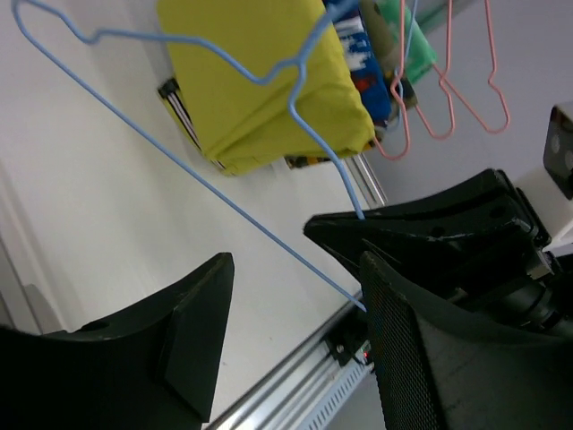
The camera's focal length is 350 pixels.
Measured from the camera, the point at (x=457, y=160) is 78.0 cm away.
Ranking the point at (x=86, y=90) and the point at (x=209, y=360) by depth, the farther comes out as the point at (x=86, y=90).
By my estimate, the point at (x=27, y=312) is 37.4 cm from the camera.
